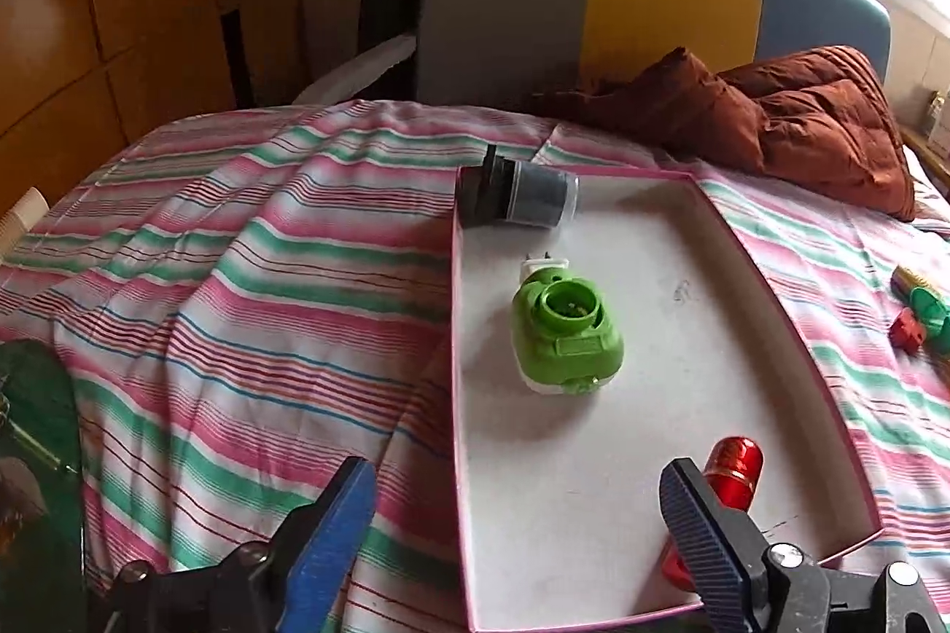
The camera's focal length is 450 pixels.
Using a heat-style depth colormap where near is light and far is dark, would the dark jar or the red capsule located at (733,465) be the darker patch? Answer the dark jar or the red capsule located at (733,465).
The dark jar.
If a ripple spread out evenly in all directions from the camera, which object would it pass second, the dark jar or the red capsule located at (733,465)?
The dark jar.
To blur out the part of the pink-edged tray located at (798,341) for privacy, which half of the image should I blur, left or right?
Right.
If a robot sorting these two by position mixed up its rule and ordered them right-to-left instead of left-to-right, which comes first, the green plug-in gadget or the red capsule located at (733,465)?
The red capsule.
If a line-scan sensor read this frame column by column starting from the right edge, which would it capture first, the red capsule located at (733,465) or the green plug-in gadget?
The red capsule.
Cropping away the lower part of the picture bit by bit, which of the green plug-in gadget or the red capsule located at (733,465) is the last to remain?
The green plug-in gadget.
